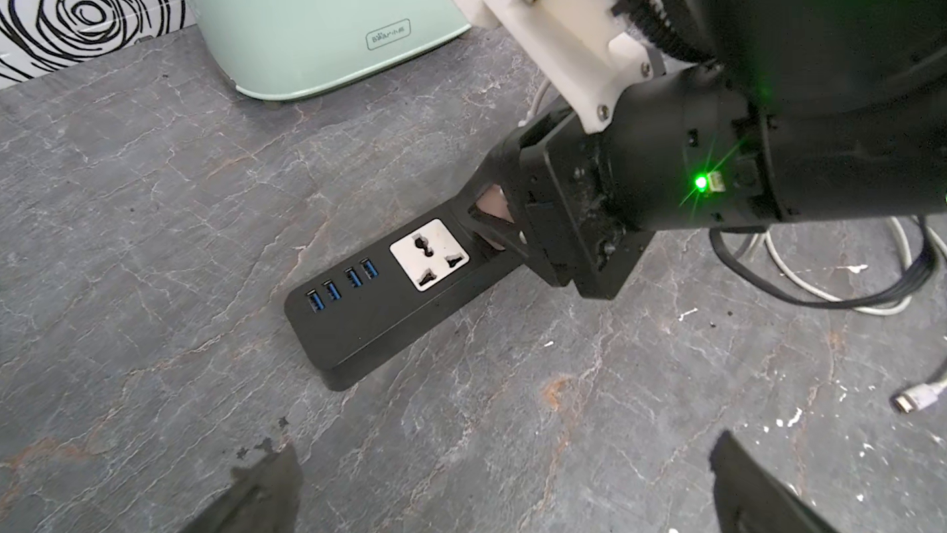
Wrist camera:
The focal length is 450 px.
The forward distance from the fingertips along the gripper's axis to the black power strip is 12 cm.
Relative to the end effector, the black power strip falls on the left.
